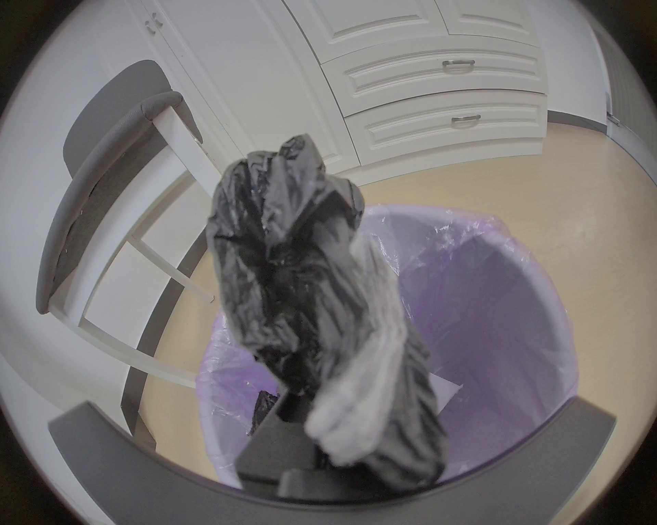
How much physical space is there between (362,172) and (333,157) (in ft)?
0.411

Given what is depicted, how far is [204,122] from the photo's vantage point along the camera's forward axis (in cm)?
46.9

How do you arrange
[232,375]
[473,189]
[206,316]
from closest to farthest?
[232,375] < [473,189] < [206,316]

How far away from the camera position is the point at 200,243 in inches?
37.23

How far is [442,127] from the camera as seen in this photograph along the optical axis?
431 millimetres

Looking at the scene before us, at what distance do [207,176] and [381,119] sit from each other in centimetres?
55.5

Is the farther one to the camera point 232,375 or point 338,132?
point 338,132

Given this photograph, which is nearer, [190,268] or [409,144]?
[409,144]

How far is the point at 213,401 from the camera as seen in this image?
0.095m

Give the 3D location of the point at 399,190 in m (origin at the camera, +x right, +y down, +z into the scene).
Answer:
(0.244, -0.249, 0.556)

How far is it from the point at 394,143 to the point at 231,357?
2.266ft

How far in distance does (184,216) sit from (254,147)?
0.675 meters

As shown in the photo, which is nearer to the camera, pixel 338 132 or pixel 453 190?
pixel 453 190

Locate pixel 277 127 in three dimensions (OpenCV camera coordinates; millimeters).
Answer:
(-172, -465, 503)

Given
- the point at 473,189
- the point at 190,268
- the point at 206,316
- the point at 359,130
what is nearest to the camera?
the point at 473,189

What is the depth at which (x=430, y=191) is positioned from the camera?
49.0 cm

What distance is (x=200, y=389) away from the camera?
0.097 metres

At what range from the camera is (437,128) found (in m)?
0.437

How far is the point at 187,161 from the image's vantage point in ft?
0.463

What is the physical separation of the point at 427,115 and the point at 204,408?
77.9 centimetres

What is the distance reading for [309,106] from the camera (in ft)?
1.460

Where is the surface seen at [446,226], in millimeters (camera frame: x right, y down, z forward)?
(76, -24, 101)

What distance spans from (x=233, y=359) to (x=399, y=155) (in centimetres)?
70.1
